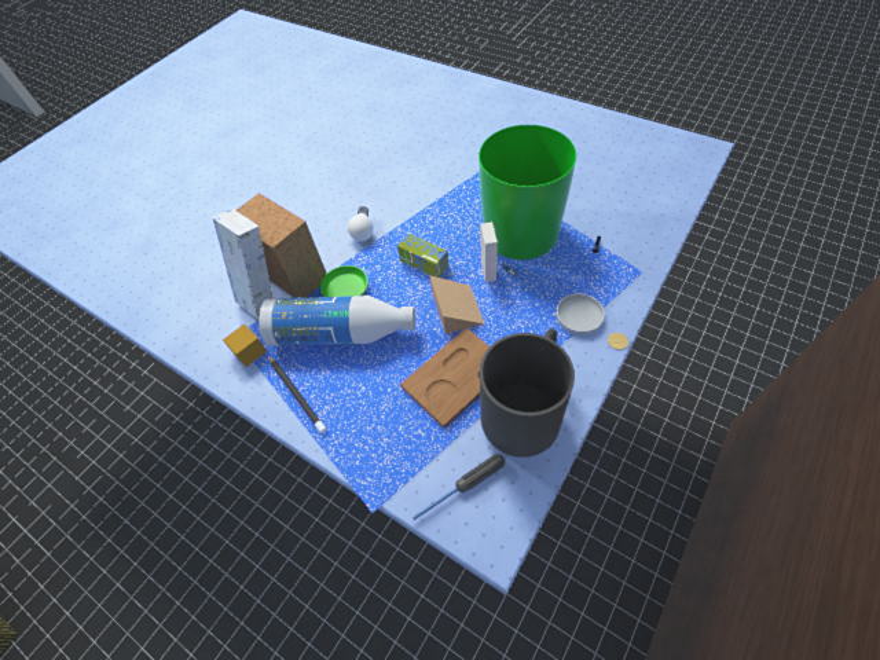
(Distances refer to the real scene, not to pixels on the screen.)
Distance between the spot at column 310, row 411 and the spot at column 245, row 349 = 12 cm
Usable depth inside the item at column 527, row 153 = 13 cm
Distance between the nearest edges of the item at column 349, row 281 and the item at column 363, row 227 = 5 cm
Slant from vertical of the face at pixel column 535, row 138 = 1°
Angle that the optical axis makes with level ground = 56°
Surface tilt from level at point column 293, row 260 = 90°
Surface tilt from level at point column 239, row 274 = 75°
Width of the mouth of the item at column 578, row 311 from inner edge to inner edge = 6 cm
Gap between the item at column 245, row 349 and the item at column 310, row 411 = 1 cm
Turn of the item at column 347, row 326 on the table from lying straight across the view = 1°
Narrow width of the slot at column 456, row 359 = 2 cm
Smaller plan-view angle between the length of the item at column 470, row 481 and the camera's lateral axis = 33°
